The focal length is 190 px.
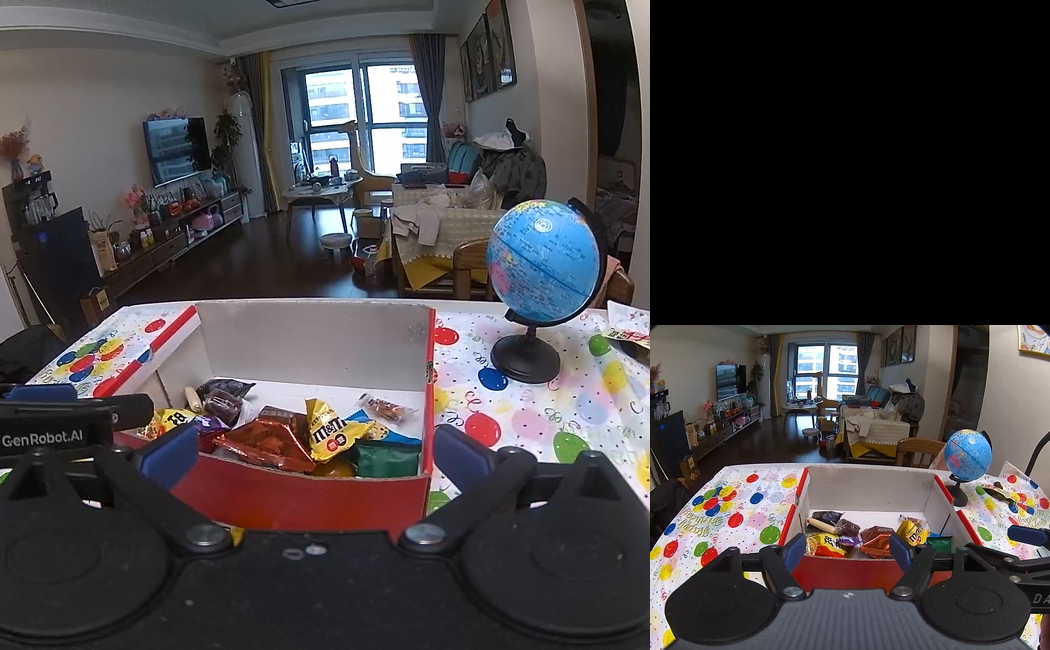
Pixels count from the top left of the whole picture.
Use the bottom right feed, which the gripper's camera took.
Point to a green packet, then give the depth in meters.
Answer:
(939, 543), 0.282 meters

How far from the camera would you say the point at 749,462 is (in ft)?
7.17

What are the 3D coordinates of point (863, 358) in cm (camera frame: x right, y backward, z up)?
(37.7, -367.6, 320.2)

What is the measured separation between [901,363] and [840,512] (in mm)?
2837

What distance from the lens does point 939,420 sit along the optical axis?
6.266 feet

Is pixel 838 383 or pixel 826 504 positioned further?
pixel 838 383

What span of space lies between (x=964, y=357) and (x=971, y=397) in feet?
3.86

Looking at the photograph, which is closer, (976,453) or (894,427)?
(976,453)

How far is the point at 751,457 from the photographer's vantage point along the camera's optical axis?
89.59 inches

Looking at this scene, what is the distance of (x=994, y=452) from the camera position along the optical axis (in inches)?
33.33

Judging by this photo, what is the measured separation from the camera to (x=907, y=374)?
2132 millimetres

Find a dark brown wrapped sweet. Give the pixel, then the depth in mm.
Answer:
[847,527], 288 mm

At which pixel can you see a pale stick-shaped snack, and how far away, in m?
(821,524), 0.309 m

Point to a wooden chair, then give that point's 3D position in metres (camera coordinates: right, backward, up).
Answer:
(917,450), at (0.347, -0.863, 0.206)

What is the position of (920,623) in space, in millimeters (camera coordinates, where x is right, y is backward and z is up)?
(22, -43, -39)

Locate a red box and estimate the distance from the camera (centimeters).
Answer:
(847,571), 20.7 centimeters

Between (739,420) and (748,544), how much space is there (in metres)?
3.52

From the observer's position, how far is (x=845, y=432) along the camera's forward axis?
78.06 inches

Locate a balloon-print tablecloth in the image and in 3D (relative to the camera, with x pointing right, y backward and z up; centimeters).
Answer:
[732, 509], at (-27.7, -39.0, -4.4)

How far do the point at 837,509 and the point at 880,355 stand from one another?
15.171 ft

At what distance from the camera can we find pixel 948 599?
1.95 inches

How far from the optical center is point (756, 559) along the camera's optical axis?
0.276 feet

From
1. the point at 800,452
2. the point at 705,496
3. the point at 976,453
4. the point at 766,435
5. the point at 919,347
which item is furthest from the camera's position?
the point at 766,435
